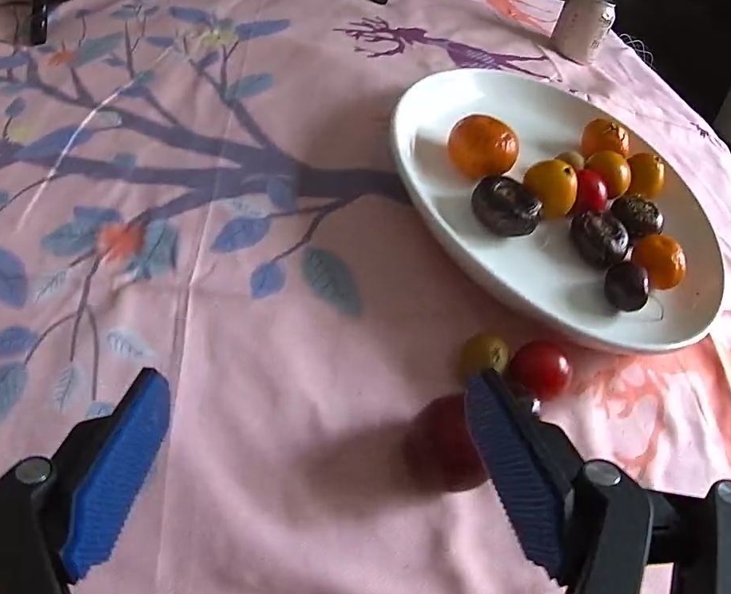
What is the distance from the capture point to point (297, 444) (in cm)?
19.2

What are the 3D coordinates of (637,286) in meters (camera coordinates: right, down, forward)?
(0.156, -0.002, 0.251)

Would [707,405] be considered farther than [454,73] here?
No

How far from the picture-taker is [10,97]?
278 mm

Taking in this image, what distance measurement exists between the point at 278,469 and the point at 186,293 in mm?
92

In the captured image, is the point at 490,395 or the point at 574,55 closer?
the point at 490,395

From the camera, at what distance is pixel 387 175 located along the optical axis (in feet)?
0.97

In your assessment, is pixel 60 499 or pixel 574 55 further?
pixel 574 55

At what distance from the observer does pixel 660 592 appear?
176mm

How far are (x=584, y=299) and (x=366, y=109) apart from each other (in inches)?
7.70

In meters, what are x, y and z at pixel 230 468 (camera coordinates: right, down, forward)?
(-0.051, 0.068, 0.179)

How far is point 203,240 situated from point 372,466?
138 mm

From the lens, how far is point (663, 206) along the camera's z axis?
0.33 meters

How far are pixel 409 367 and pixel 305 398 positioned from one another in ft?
0.17

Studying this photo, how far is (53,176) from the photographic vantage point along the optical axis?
243mm

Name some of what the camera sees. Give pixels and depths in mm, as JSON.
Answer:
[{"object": "blurred dark red fruit", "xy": [439, 444], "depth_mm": 177}, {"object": "plate", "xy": [537, 273], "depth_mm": 270}]

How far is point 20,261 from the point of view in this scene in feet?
0.67

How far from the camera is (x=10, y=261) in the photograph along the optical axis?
0.666 feet
